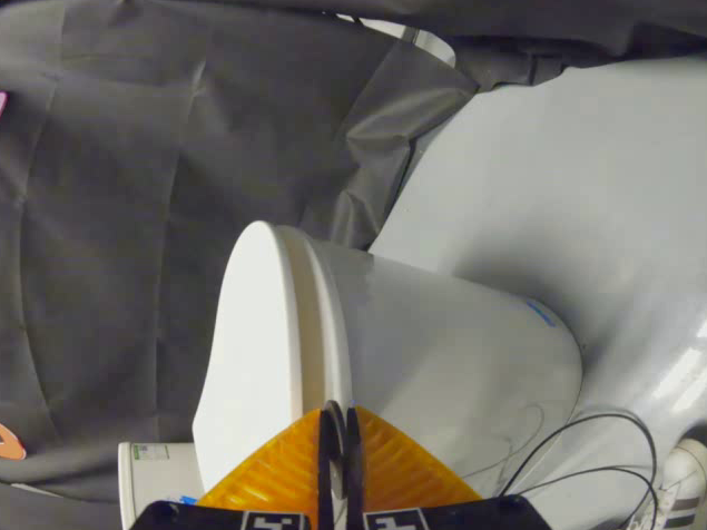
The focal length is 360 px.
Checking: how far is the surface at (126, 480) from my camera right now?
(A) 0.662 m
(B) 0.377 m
(B)
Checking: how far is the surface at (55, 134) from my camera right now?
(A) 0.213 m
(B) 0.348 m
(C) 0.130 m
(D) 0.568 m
(D)
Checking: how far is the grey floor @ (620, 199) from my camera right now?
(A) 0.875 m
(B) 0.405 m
(B)
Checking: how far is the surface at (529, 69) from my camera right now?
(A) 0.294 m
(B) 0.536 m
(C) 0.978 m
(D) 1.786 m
(B)
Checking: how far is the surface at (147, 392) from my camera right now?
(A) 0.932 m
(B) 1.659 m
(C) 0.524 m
(A)
